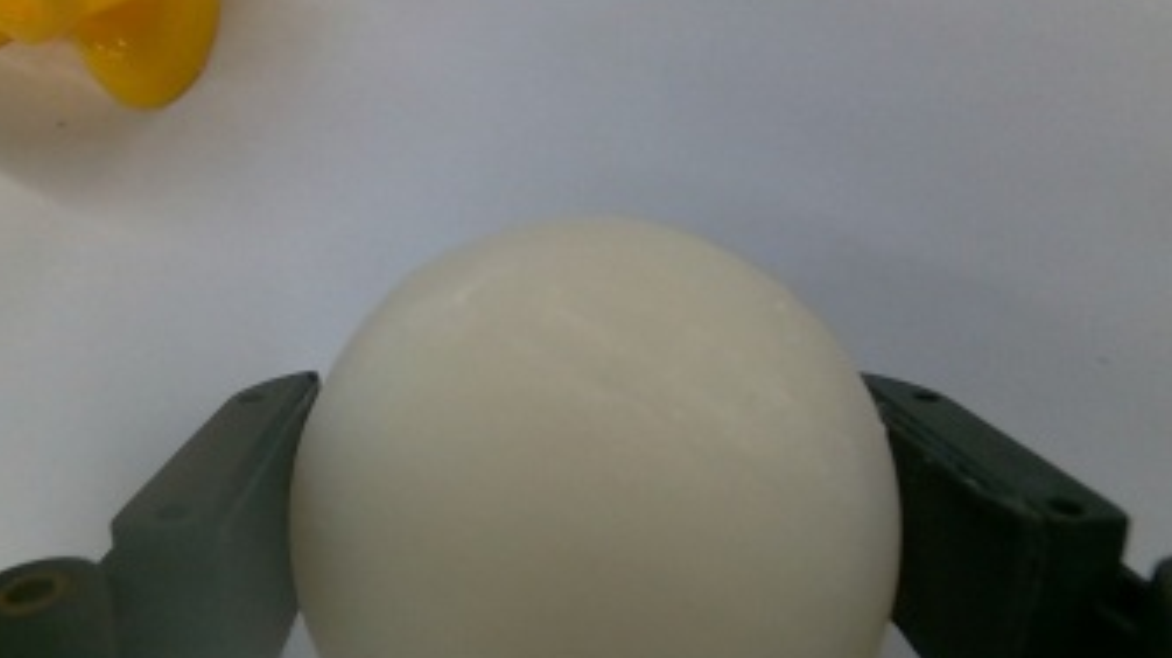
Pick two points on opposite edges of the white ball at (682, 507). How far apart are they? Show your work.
True size ≈ 6.3 cm
Opposite edges: (295, 507), (897, 507)
Size in the image = 897 - 295 = 602 px
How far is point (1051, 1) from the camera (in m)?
0.153
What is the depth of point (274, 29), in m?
0.185
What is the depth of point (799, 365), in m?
0.077
